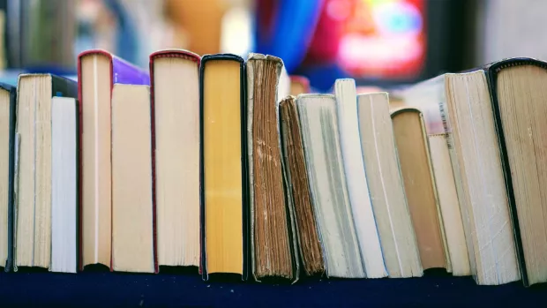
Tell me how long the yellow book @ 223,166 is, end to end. ~20.7 centimetres
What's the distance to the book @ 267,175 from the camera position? ~58.9 centimetres
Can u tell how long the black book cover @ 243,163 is ~21.5 centimetres
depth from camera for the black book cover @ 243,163 ~58.9 centimetres
